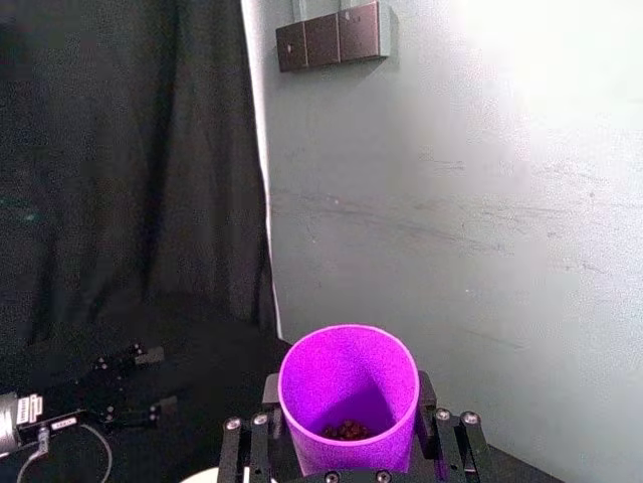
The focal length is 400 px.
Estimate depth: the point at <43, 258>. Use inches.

29.9 in

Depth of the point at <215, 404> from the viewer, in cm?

57.7 cm

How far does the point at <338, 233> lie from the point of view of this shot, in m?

0.949 m

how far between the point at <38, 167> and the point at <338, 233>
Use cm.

61.8 cm

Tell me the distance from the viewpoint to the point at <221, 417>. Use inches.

21.8 in

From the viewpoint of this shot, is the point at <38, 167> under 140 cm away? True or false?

True

